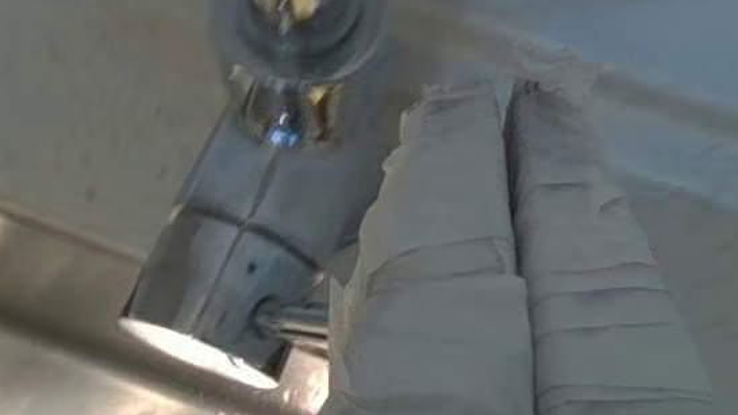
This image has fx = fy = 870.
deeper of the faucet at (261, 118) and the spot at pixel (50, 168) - the spot at pixel (50, 168)
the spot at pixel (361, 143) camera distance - 25.6 centimetres
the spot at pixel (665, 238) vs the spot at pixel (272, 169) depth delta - 7.3 centimetres
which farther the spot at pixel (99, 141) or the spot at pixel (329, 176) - the spot at pixel (99, 141)
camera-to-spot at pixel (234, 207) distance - 23.9 centimetres
